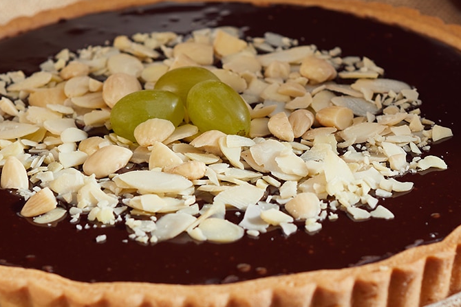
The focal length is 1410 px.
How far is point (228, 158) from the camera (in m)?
0.460
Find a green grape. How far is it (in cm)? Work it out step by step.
Location: (144, 110)
Edge pixels: (109, 119), (181, 101)
Size in the image = √((181 - 109)² + (119 - 101)²) = 74 px
Actual size ≈ 2.5 cm
Depth = focal length · actual size / size in the image = 1410 · 2.5 / 74 = 47.6 cm
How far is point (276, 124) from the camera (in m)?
0.478
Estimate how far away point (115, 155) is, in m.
0.459
